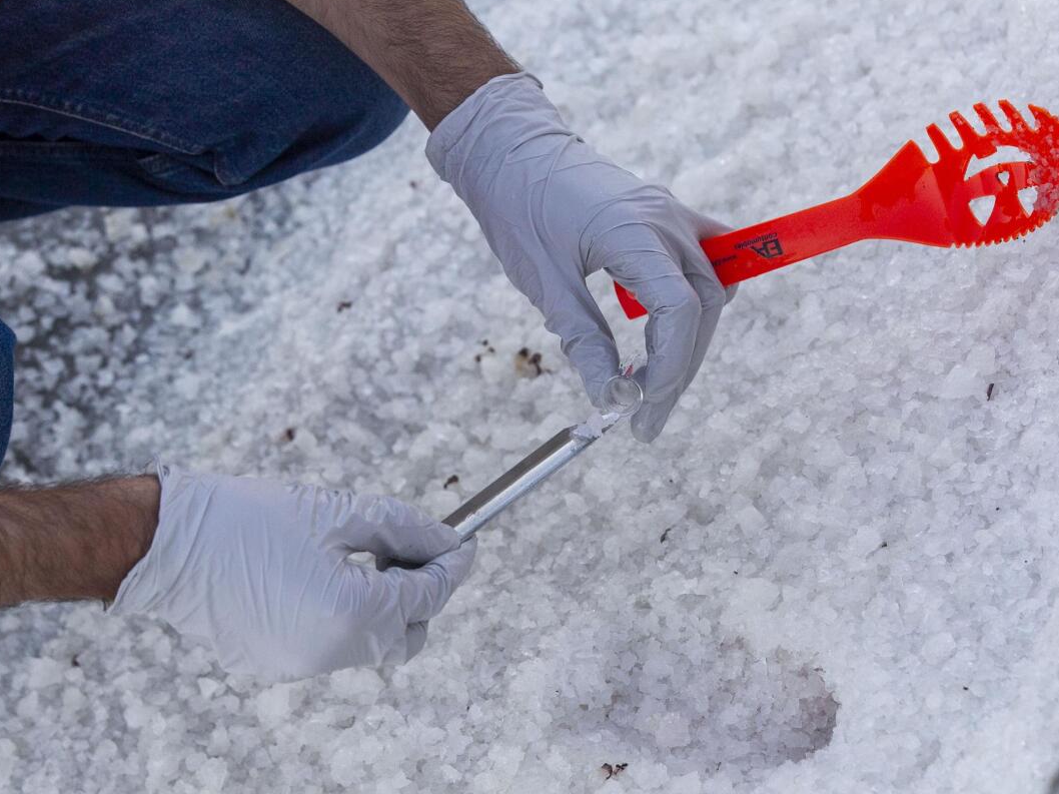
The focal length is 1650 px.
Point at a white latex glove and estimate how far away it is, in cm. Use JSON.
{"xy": [582, 235], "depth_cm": 96.0}
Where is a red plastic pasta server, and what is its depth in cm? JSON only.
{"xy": [918, 198], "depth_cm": 91.1}
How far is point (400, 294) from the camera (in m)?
1.187
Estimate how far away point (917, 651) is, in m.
0.942
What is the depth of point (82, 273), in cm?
124.9
